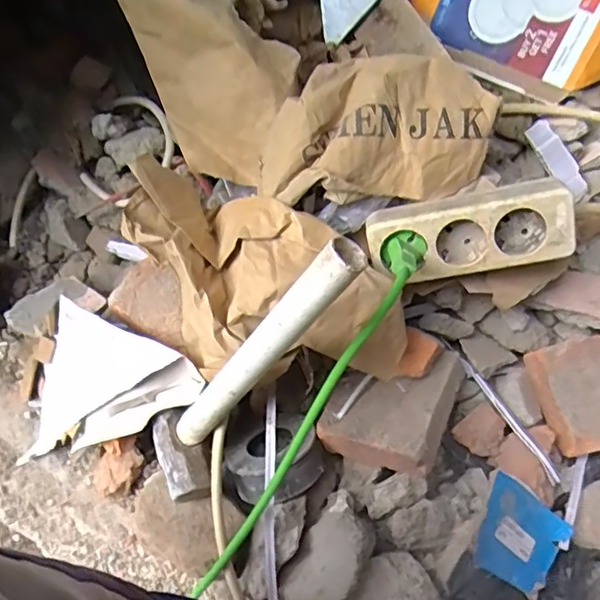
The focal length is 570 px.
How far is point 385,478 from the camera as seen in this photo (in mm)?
505

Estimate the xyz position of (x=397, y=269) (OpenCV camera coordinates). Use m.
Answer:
(0.074, -0.023, 0.433)

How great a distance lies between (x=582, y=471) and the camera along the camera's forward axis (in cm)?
51.9

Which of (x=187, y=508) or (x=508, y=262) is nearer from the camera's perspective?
(x=508, y=262)

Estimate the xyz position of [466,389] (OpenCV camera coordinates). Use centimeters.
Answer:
(15.8, 8.5, 54.3)

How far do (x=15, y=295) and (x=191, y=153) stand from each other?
0.929 feet

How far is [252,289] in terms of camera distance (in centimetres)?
44.1

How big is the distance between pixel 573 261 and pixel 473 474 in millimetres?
221

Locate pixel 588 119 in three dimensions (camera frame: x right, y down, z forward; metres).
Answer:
(0.279, -0.174, 0.553)

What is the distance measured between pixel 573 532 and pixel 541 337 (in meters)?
0.173

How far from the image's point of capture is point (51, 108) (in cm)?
65.9

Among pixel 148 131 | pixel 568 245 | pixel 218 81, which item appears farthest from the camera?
pixel 148 131

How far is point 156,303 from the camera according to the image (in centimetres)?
51.0

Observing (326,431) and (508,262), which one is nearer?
(508,262)

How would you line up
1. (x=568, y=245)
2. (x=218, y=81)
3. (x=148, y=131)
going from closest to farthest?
(x=568, y=245) < (x=218, y=81) < (x=148, y=131)

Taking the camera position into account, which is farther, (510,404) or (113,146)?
(113,146)

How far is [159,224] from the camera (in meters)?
0.488

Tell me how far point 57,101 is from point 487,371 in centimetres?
54.6

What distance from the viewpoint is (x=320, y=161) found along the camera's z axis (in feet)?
1.494

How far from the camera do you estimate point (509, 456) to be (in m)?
0.520

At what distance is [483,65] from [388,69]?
0.154m

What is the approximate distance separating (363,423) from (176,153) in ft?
1.078

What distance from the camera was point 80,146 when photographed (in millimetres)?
625
